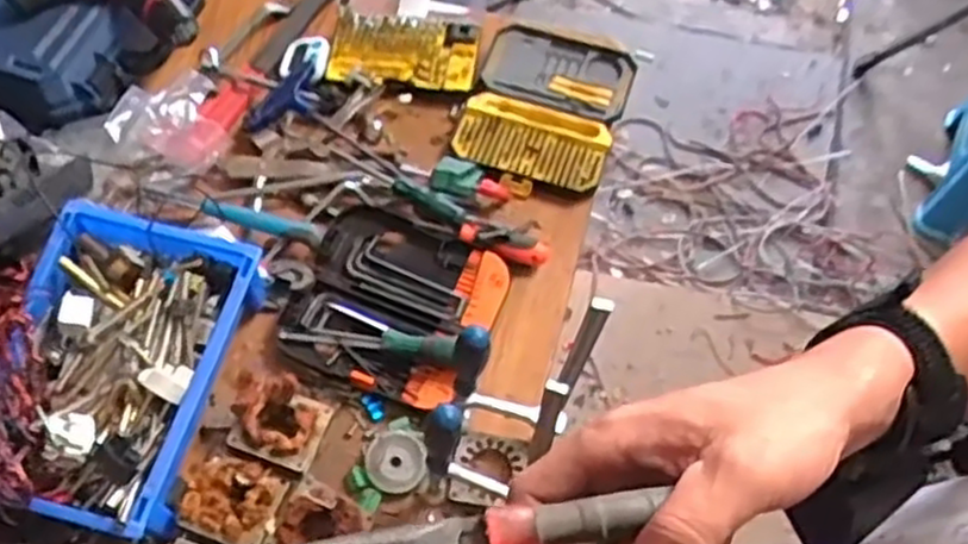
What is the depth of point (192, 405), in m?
0.81
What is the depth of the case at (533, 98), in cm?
107.3
